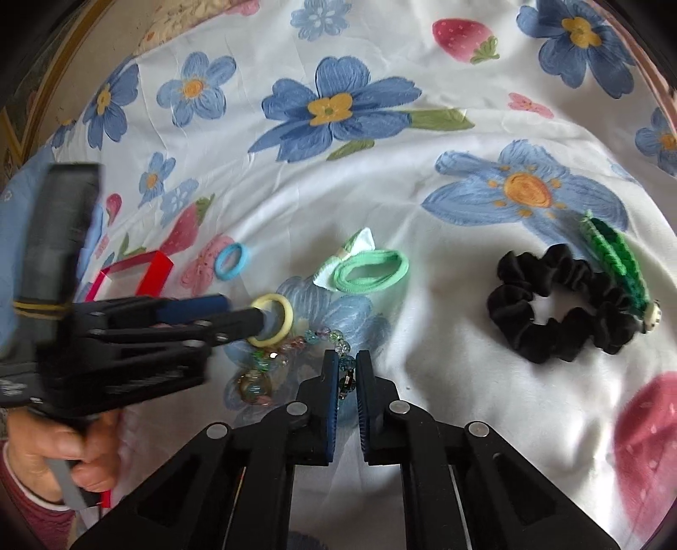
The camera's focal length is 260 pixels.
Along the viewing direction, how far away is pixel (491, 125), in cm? 22
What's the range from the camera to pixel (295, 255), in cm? 19
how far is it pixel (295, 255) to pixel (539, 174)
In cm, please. 21
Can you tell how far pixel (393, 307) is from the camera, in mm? 135
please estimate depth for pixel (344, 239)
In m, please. 0.17
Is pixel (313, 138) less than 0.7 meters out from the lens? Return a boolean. true
